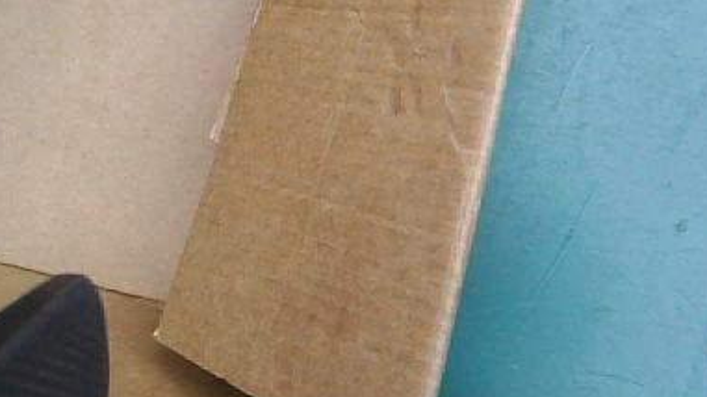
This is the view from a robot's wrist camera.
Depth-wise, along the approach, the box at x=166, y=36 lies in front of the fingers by 21.1 centimetres.
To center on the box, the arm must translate left.
